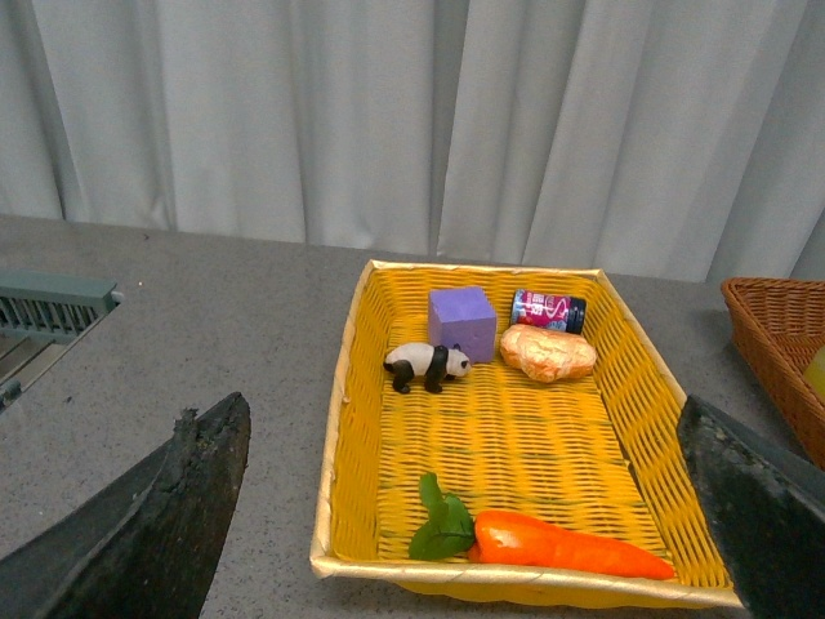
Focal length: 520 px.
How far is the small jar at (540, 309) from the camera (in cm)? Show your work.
Actual span: about 7.7 cm
Edges: (512, 306), (584, 316)
Span in the image = sqrt((584 - 512)^2 + (316 - 306)^2) = 73 px
Distance = focal length * actual span / span in the image = 520 * 7.7 / 73 = 54.8 cm
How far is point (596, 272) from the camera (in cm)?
60.8
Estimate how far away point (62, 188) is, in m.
0.79
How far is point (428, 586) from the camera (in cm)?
30.4
